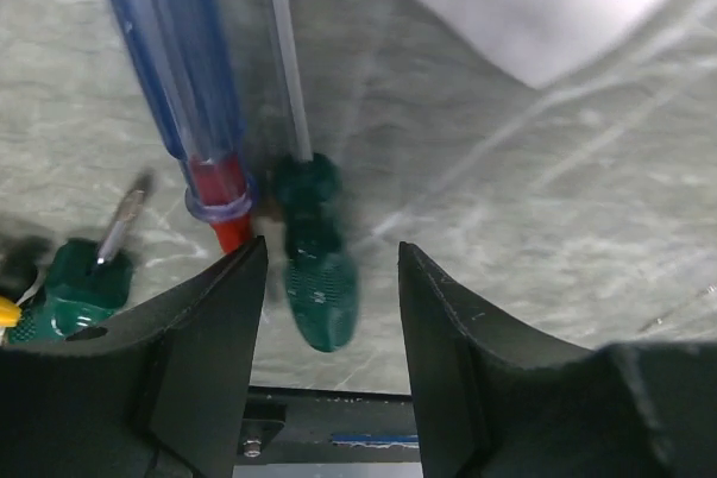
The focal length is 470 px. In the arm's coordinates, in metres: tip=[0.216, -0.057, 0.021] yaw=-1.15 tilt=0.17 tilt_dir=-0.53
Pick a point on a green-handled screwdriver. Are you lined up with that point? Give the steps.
Green-handled screwdriver: pixel (321, 272)
Spot straight below the gripper: (331, 250)
Error right in the picture ≈ -0.004 m
Error up in the picture ≈ -0.007 m
Picture right, in the arm's axes = (cos(yaw), sin(yaw)) = (cos(-1.15), sin(-1.15)) = (0.408, -0.913)
Picture up, in the arm's axes = (-sin(yaw), cos(yaw)) = (0.913, 0.408)
Move = error right × picture right + error up × picture up = -0.004 × (0.408, -0.913) + (-0.007) × (0.913, 0.408) = (-0.008, 0.001) m
New position = tip + move = (0.216, -0.057) + (-0.008, 0.001) = (0.208, -0.056) m
Distance to move = √((-0.008)² + 0.001²) = 0.008 m
Lined up (within 0.02 m)? 0.008 < 0.02, so yes
